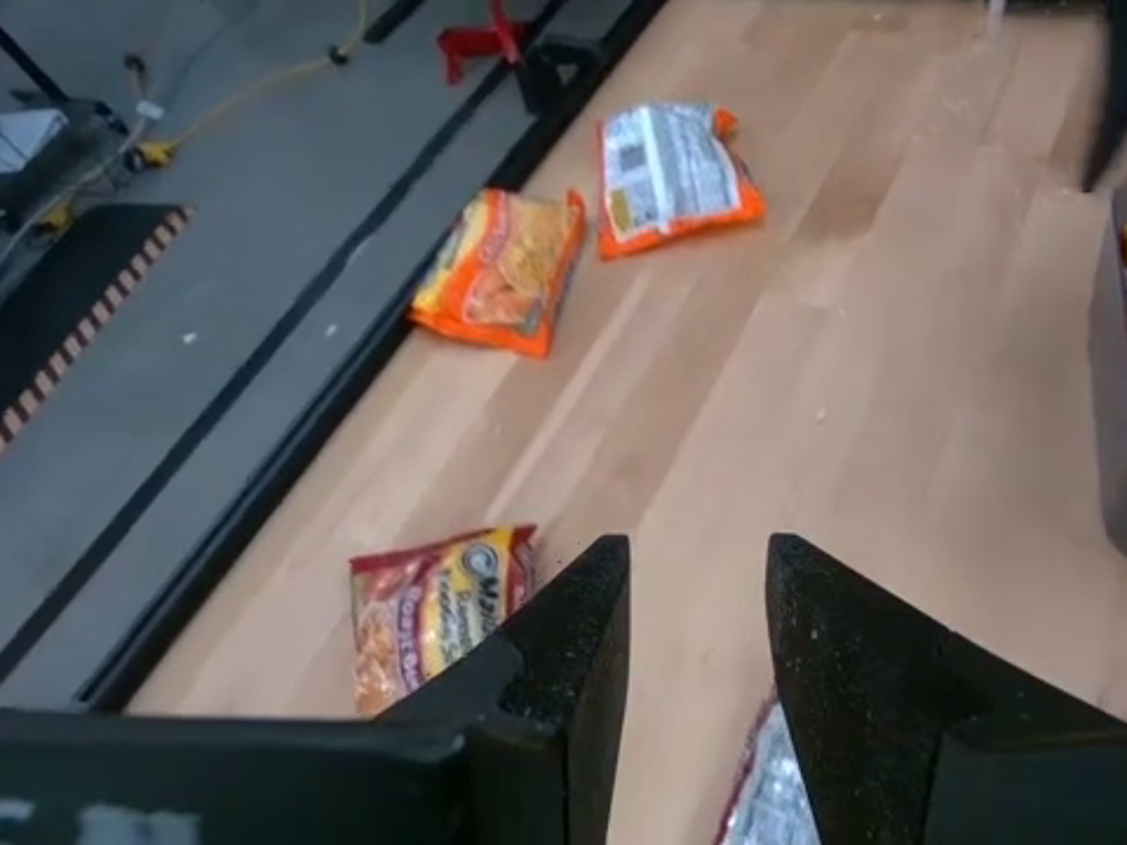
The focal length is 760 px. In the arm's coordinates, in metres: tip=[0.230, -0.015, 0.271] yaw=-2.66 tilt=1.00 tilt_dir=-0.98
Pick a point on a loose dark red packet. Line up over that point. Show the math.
Loose dark red packet: at (426, 616)
Going straight down, the gripper lands: below the picture
Offset right in the picture ≈ -0.160 m
Offset up in the picture ≈ 0.106 m
Picture right, in the arm's axes = (cos(yaw), sin(yaw)) = (cos(-2.66), sin(-2.66)) = (-0.886, -0.463)
Picture up, in the arm's axes = (-sin(yaw), cos(yaw)) = (0.463, -0.886)
Move = offset right · picture right + offset up · picture up = -0.160 · (-0.886, -0.463) + 0.106 · (0.463, -0.886) = (0.191, -0.020) m
Target = tip + move = (0.230, -0.015) + (0.191, -0.020) = (0.421, -0.035) m
Distance to move = √(0.191² + (-0.020)²) = 0.192 m
Lined up already (within 0.02 m)? 0.192 ≥ 0.02, so no
